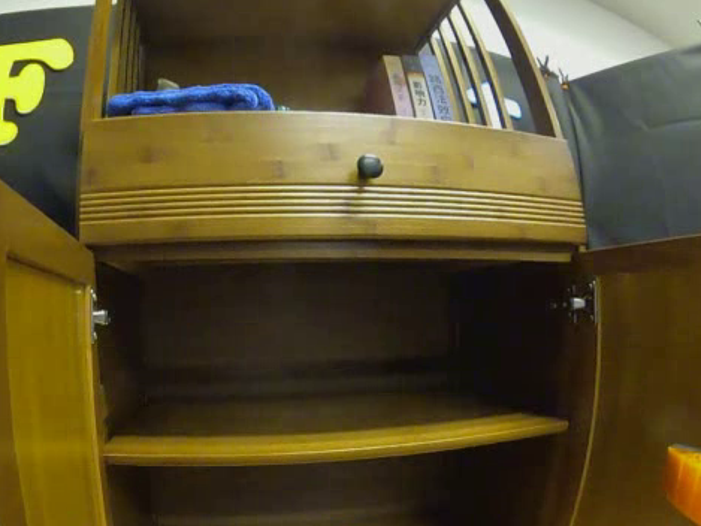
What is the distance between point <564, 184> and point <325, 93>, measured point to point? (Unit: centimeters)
57.8 cm
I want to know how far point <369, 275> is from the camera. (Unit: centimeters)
85.9 cm
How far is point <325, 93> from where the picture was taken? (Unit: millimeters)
943 mm
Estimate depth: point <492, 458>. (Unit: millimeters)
684 mm
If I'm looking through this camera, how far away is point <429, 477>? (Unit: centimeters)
83.3 cm
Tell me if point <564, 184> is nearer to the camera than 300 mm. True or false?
False
